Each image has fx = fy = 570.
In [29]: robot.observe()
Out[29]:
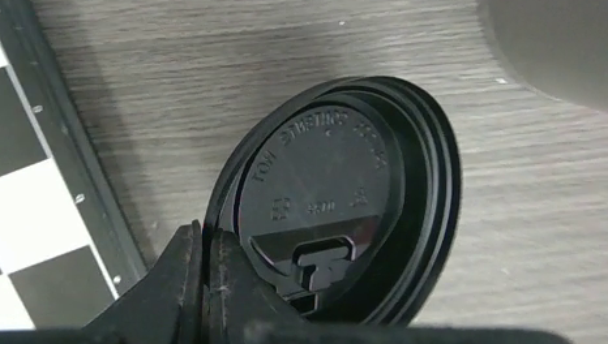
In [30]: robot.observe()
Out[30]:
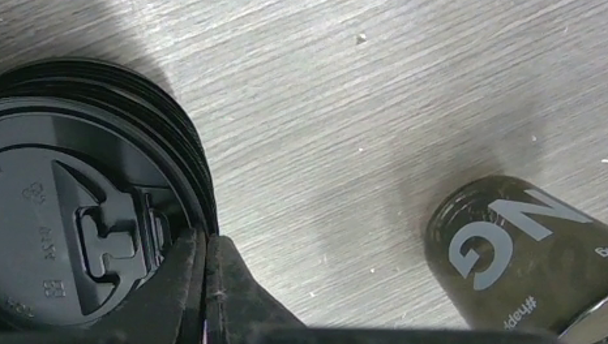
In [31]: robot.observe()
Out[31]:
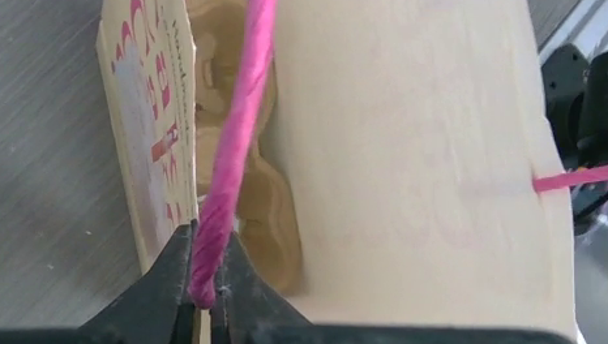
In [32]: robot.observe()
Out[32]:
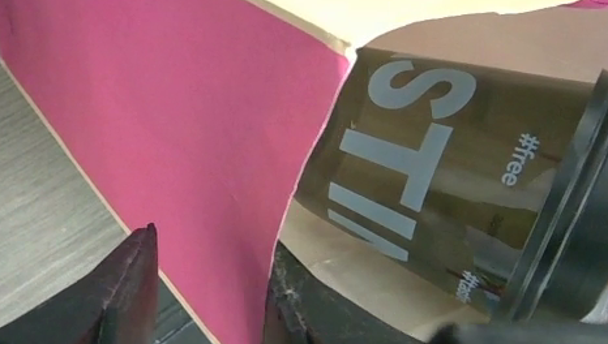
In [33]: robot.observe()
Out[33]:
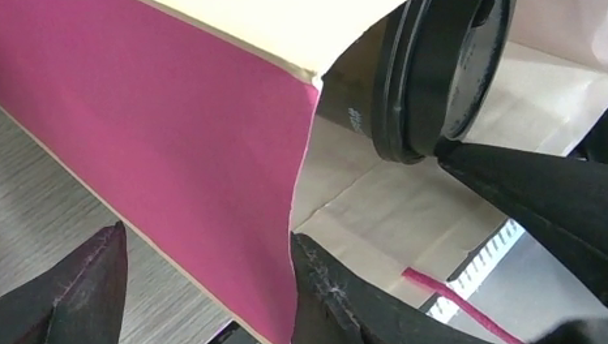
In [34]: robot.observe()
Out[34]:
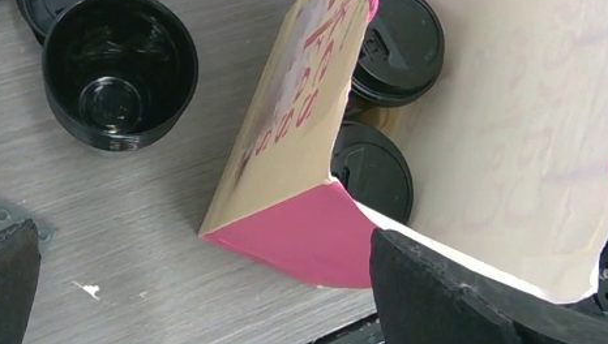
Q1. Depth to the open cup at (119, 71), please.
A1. Looks like 393 millimetres.

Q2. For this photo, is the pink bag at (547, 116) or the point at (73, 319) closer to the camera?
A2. Going with the pink bag at (547, 116).

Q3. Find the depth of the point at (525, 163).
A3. About 282 millimetres from the camera.

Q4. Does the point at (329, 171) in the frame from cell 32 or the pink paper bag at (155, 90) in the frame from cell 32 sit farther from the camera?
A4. I'd go with the point at (329, 171) in the frame from cell 32.

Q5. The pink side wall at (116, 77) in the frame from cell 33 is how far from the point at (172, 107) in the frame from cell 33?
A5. ~25 millimetres

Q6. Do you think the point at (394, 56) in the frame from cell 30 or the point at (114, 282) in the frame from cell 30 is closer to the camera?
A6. The point at (114, 282) in the frame from cell 30, it seems.

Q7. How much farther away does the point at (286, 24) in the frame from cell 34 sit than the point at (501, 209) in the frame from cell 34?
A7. The gap is 177 millimetres.

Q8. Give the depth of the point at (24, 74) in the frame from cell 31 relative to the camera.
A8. The point at (24, 74) in the frame from cell 31 sits about 372 millimetres away.

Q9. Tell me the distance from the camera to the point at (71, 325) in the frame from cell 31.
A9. The point at (71, 325) in the frame from cell 31 sits about 369 millimetres away.

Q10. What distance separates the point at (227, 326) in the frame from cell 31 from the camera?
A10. It's 81 millimetres away.

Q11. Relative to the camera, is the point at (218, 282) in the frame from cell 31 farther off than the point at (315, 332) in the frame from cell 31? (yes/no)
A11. Yes.

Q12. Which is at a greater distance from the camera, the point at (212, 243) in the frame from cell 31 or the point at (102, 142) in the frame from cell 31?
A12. The point at (102, 142) in the frame from cell 31, it's more distant.

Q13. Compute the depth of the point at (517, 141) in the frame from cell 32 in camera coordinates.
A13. Approximately 166 millimetres.

